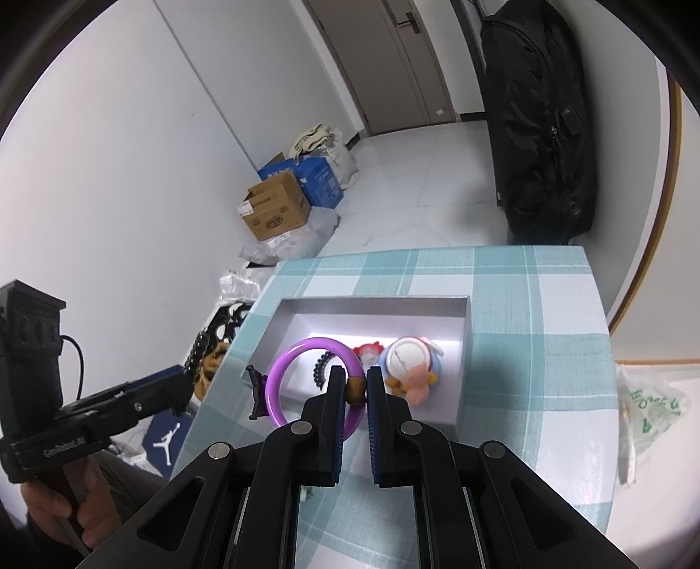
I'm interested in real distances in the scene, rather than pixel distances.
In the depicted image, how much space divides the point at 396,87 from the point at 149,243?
7.128 ft

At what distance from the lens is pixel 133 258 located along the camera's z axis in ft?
2.412

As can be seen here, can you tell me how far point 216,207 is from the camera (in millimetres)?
1045

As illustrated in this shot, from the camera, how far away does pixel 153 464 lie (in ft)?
1.967

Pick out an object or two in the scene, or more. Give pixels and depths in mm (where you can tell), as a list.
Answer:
- rigid purple bangle [315, 381]
- grey box [464, 350]: 165 mm

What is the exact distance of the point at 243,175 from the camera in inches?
45.23

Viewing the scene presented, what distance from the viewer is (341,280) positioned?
34.9 cm

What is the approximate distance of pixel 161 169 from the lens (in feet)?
2.528

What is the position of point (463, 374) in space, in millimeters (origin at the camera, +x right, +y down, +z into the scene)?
(68, 44, 157)

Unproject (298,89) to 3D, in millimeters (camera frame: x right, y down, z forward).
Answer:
(-406, -1494, 1412)

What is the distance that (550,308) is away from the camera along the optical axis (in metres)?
0.210

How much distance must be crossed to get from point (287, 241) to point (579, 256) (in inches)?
41.31

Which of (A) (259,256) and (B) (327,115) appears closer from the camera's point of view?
(A) (259,256)

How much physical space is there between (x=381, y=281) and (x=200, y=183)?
1073 millimetres

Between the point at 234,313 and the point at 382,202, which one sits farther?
the point at 382,202

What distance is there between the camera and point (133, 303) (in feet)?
2.462

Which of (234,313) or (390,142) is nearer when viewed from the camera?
(234,313)

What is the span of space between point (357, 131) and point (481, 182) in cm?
158.0
